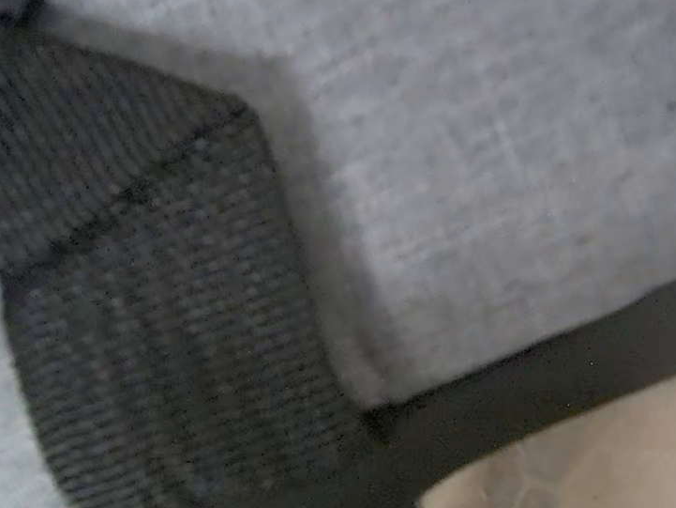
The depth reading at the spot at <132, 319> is 7 cm.
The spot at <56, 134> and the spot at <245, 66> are 2 cm apart.
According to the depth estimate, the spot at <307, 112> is 7 cm from the camera.
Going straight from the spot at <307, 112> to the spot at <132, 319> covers 3 cm.
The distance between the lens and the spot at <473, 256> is 7 cm.
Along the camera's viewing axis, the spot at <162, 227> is 7 cm out.
